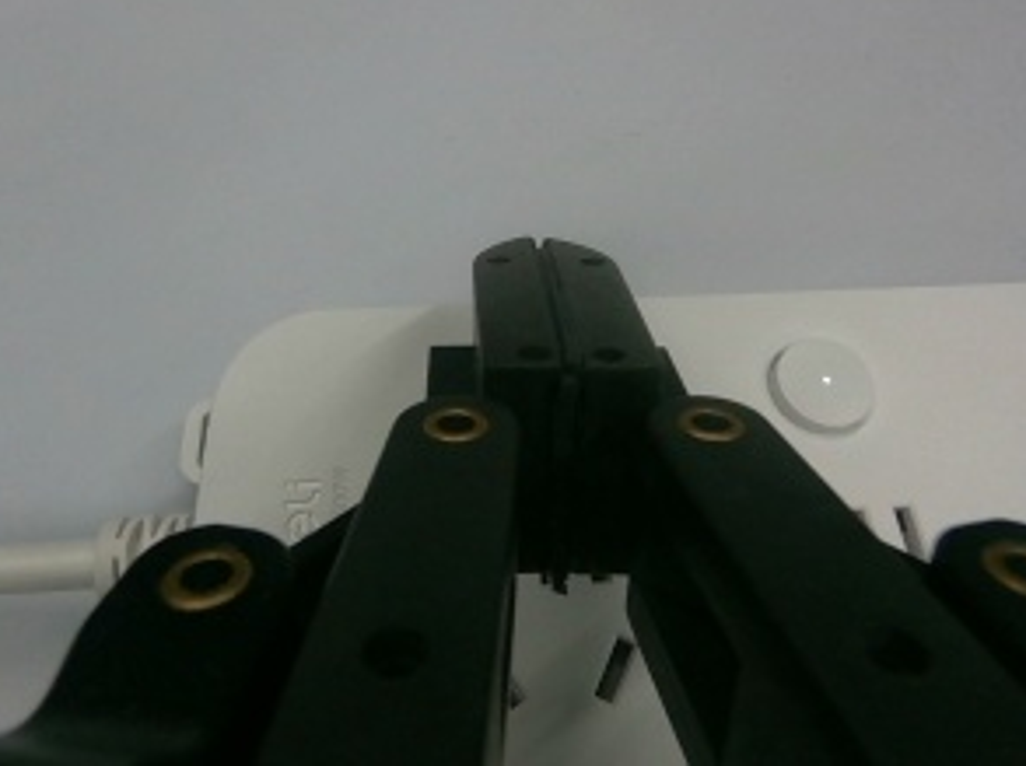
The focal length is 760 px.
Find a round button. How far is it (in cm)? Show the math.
Position in the image: (817, 372)
Edge pixels: (772, 386), (870, 386)
Span in the image = 870 - 772 = 98 px
Actual span ≈ 1.4 cm
Depth = focal length × actual span / span in the image = 760 × 1.4 / 98 = 10.9 cm
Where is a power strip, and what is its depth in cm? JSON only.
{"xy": [978, 403], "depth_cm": 10.9}
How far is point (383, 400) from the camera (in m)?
0.11
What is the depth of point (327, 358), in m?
0.11
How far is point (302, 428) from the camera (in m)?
0.11
